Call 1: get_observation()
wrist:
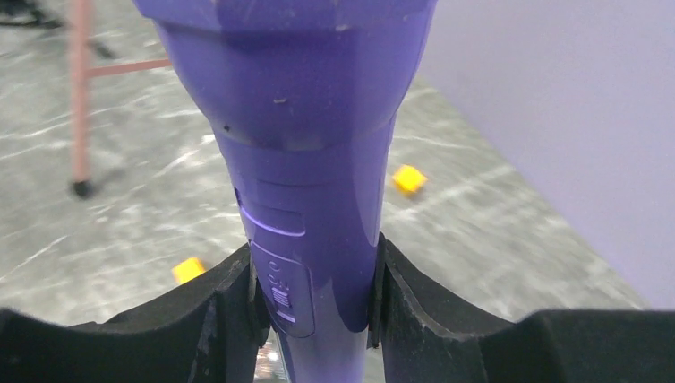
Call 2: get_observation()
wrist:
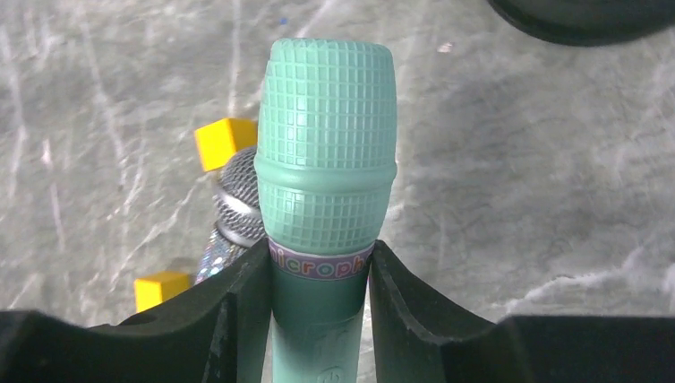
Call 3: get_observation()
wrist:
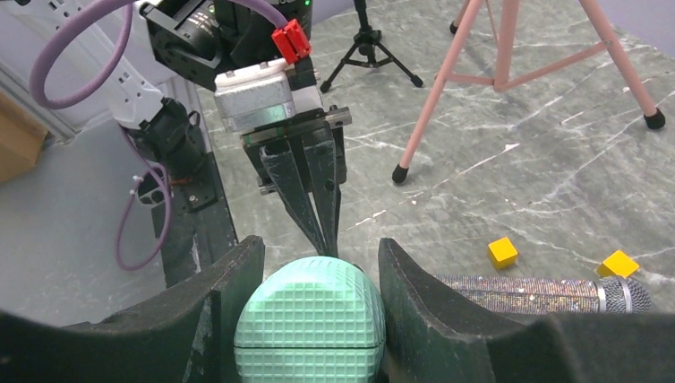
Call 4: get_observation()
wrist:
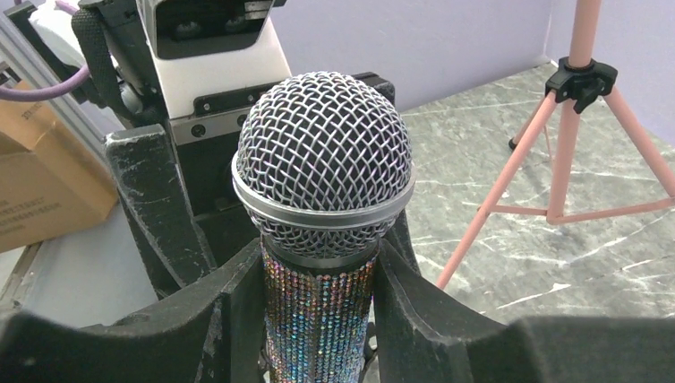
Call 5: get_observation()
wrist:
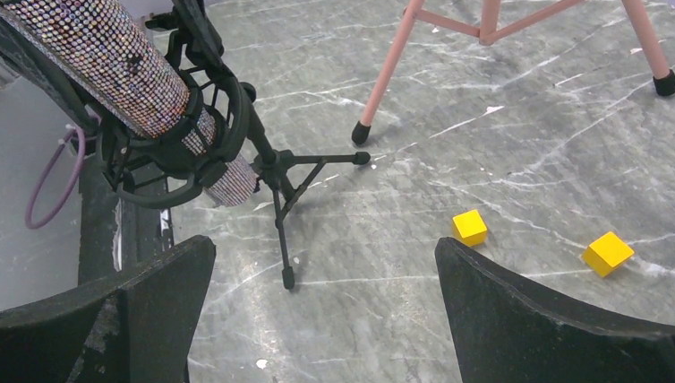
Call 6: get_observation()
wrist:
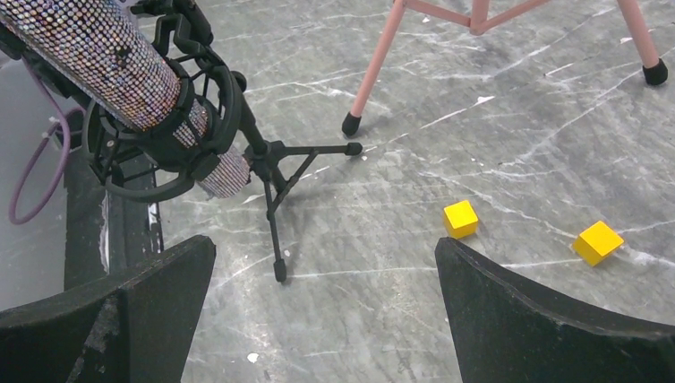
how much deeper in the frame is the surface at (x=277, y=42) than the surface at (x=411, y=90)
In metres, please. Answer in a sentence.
The surface at (x=277, y=42) is more remote from the camera than the surface at (x=411, y=90) by 0.109 m.
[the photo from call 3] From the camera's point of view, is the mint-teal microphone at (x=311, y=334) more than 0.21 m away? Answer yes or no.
no
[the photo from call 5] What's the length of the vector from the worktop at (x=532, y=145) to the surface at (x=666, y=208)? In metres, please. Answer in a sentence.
The worktop at (x=532, y=145) and the surface at (x=666, y=208) are 0.135 m apart.
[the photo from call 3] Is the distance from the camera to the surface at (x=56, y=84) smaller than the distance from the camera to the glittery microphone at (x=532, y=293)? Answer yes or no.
no
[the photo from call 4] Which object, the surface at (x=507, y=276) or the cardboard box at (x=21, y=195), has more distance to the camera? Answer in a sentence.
Checking the surface at (x=507, y=276) against the cardboard box at (x=21, y=195), the farther from the camera turns out to be the cardboard box at (x=21, y=195).
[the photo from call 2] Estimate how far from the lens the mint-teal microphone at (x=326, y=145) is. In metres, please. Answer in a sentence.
As far as I can tell, the mint-teal microphone at (x=326, y=145) is 0.101 m from the camera.
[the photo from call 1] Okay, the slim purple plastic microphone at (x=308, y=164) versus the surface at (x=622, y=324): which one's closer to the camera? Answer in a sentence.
Comparing the slim purple plastic microphone at (x=308, y=164) and the surface at (x=622, y=324), the smaller distance from the camera belongs to the surface at (x=622, y=324).
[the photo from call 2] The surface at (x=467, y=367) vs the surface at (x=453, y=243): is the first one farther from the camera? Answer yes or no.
no
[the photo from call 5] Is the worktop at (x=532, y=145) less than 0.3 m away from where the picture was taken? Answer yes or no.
no
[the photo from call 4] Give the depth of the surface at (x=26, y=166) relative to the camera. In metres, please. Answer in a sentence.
From where the picture was taken, the surface at (x=26, y=166) is about 0.763 m away.
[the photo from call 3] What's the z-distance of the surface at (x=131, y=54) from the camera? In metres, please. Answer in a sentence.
The surface at (x=131, y=54) sits 0.796 m from the camera.
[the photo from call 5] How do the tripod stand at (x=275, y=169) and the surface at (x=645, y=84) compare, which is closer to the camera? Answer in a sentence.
Weighing the tripod stand at (x=275, y=169) against the surface at (x=645, y=84) for camera distance, the nearer is the tripod stand at (x=275, y=169).
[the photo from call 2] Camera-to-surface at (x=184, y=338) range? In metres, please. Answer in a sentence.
The camera is separated from the surface at (x=184, y=338) by 0.060 m.
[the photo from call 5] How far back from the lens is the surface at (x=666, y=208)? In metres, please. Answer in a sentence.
The camera is separated from the surface at (x=666, y=208) by 0.366 m.
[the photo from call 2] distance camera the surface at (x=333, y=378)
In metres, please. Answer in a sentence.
Along the camera's viewing axis, the surface at (x=333, y=378) is 0.135 m out.
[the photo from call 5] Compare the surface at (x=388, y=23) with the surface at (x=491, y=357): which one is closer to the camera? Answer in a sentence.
Comparing the surface at (x=388, y=23) and the surface at (x=491, y=357), the smaller distance from the camera belongs to the surface at (x=491, y=357).
